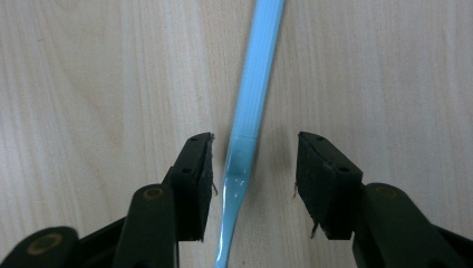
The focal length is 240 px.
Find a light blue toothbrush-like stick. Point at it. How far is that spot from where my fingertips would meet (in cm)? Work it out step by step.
Where the fingertips would meet: pixel (257, 150), depth ~ 11.4 cm
Light blue toothbrush-like stick: pixel (243, 155), depth ~ 11.9 cm
Forward = object depth - fingertip depth = 11.9 - 11.4 = 0.5 cm
Right of the fingertips ~ -0.6 cm
Down from the fingertips ~ 0.3 cm
Total distance = sqrt(forward**2 + right**2 + down**2) = sqrt(0.5**2 + (-0.6)**2 + 0.3**2) = 0.8 cm
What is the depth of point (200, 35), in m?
0.121
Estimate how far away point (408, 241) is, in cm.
5.0
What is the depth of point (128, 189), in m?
0.130
